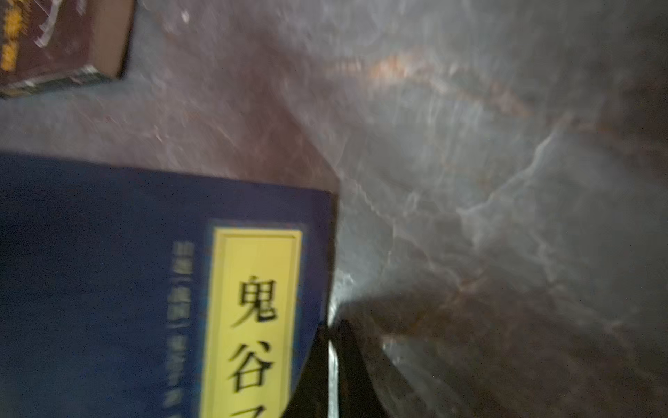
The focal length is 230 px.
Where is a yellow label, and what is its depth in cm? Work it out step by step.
Position in the image: (254, 279)
Endpoints: (207, 320), (293, 327)
Size in the image = √((293 − 207)² + (327 − 320)²) = 86 px
Real size ≈ 2.9 cm
Depth = focal length × real size ÷ size in the image = 230 × 2.9 ÷ 86 = 7.8 cm
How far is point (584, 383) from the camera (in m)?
0.068
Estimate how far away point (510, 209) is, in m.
0.077
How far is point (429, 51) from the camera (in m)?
0.090
